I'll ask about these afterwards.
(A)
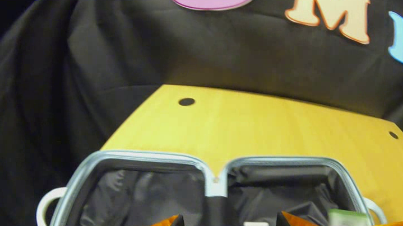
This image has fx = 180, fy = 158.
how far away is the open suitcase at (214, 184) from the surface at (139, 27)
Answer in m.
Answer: Roughly 0.636 m
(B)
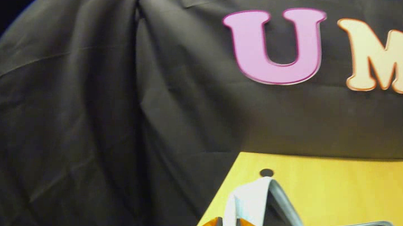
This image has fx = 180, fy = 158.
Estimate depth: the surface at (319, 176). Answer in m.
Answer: Roughly 0.497 m
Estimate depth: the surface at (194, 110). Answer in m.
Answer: Roughly 0.784 m
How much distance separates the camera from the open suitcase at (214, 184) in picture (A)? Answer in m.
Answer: Roughly 0.218 m
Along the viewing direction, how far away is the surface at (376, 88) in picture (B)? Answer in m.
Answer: Roughly 0.396 m
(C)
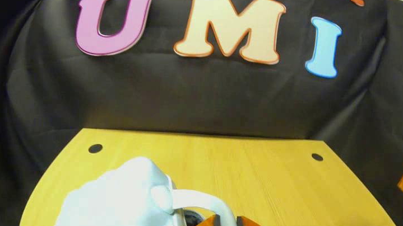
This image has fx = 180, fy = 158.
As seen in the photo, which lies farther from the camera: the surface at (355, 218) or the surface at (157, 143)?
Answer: The surface at (157, 143)
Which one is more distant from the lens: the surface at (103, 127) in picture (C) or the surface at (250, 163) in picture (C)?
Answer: The surface at (103, 127) in picture (C)
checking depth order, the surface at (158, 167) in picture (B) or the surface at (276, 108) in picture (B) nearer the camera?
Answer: The surface at (276, 108) in picture (B)
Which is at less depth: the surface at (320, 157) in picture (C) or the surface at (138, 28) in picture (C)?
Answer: The surface at (138, 28) in picture (C)
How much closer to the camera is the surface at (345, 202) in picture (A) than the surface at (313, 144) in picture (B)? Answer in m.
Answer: 0.425 m
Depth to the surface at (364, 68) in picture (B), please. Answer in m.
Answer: Roughly 0.401 m
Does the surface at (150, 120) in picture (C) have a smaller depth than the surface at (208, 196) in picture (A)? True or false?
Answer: False
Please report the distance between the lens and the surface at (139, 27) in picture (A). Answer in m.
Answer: Roughly 0.564 m
